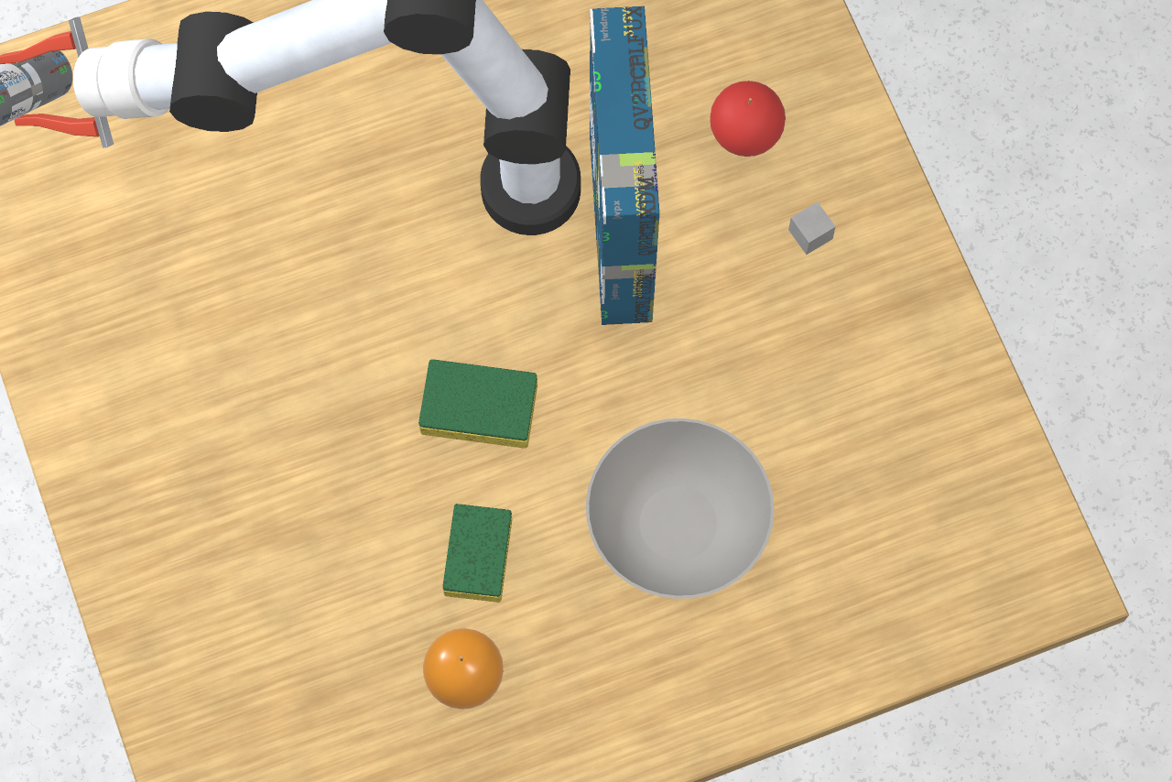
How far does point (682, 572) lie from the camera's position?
258.4 centimetres

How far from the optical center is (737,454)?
2.588 metres

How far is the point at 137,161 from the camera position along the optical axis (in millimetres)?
2735

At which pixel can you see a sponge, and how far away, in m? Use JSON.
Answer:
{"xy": [478, 403], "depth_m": 2.617}

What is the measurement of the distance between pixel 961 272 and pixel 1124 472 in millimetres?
783

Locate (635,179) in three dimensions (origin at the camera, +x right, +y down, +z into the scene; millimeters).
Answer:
(45, -190, 2427)

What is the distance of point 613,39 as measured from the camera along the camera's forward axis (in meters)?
2.473

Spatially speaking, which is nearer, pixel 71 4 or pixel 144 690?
pixel 144 690

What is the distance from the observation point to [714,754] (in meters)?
2.535

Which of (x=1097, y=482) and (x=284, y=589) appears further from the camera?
(x=1097, y=482)

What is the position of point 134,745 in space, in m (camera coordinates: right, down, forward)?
(-0.425, 0.334, 2.537)

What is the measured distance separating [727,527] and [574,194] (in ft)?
1.212

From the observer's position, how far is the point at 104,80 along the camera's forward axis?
2.461m

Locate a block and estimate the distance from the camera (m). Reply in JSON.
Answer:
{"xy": [811, 228], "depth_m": 2.676}

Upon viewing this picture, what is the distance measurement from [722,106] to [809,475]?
380 millimetres

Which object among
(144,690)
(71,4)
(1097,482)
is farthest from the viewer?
(71,4)

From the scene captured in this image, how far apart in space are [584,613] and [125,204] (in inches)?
24.71

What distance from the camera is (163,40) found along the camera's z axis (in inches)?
109.44

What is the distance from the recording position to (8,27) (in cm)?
358.8
